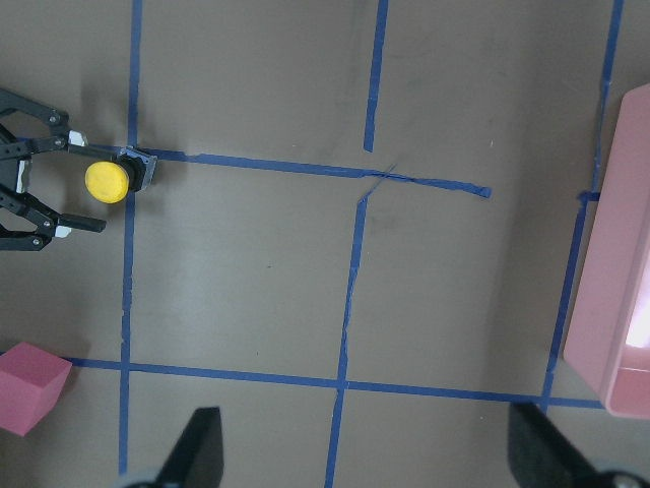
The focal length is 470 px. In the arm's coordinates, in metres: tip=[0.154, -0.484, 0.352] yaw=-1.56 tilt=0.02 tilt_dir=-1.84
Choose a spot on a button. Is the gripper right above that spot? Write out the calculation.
Button: pixel (106, 180)
Where the gripper would land: (333, 263)
Gap right in the image ≈ -0.201 m
Gap up in the image ≈ 0.091 m
Image right, in the arm's axes = (cos(yaw), sin(yaw)) = (cos(-1.56), sin(-1.56)) = (0.011, -1.000)
Image up, in the arm's axes = (-sin(yaw), cos(yaw)) = (1.000, 0.011)
Move = gap right × image right + gap up × image up = -0.201 × (0.011, -1.000) + 0.091 × (1.000, 0.011) = (0.089, 0.202) m
New position = tip + move = (0.154, -0.484) + (0.089, 0.202) = (0.243, -0.282) m
Length of the move = √(0.089² + 0.202²) = 0.221 m
Lined up (within 0.02 m)? 0.221 ≥ 0.02, so no
